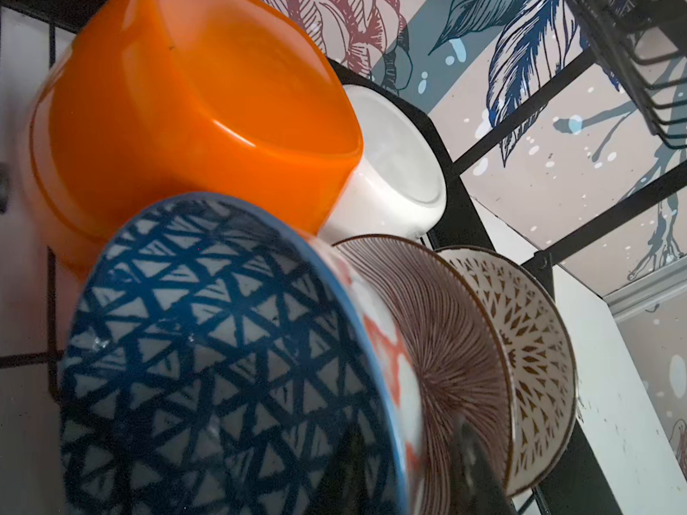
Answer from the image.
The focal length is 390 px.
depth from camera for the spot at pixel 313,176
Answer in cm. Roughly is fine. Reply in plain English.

The spot at pixel 313,176 appears at a camera distance of 14 centimeters.

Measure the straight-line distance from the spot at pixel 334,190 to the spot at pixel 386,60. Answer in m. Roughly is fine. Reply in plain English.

Between the spot at pixel 334,190 and the spot at pixel 386,60, the distance is 0.32 meters.

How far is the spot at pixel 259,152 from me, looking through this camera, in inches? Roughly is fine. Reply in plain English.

The spot at pixel 259,152 appears at a camera distance of 5 inches.

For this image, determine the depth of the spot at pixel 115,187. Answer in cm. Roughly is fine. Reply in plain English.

The estimated depth of the spot at pixel 115,187 from the camera is 14 centimeters.

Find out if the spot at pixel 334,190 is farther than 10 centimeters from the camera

yes

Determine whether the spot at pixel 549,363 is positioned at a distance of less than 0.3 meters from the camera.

yes

